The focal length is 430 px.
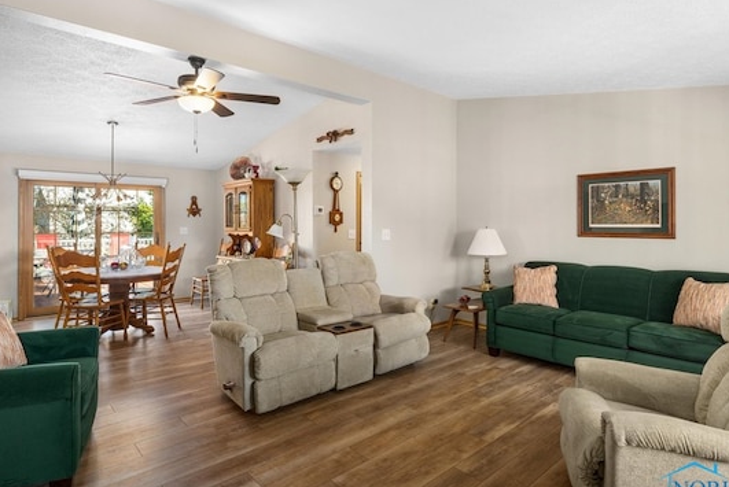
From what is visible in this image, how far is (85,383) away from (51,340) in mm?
539

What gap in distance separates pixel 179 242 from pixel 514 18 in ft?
20.8

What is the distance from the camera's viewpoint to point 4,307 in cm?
580

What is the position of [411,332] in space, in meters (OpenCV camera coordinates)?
(0.41, 0.78, 3.79)

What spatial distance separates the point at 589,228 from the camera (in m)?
4.45

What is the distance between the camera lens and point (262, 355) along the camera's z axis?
9.45 ft

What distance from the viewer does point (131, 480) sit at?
222 centimetres

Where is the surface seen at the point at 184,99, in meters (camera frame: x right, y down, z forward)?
(-1.41, -1.13, 3.36)

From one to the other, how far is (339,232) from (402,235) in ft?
4.52

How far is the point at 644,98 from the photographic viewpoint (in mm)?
4063

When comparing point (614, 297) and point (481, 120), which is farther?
point (481, 120)

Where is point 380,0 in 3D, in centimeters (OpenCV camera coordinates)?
(11, -163, 283)

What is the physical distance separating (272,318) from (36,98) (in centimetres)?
350

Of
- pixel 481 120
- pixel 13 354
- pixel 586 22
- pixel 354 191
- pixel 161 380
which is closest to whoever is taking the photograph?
pixel 13 354

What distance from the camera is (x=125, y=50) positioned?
147 inches

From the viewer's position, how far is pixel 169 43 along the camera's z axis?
3023 mm

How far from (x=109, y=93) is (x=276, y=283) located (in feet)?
9.21

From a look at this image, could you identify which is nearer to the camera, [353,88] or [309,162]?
[353,88]

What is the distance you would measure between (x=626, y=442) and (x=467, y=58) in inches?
129

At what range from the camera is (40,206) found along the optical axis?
6.18 m

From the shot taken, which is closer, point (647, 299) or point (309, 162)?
point (647, 299)

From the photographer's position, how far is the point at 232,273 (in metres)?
3.42

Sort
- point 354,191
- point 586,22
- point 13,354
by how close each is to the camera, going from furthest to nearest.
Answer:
point 354,191 > point 586,22 > point 13,354
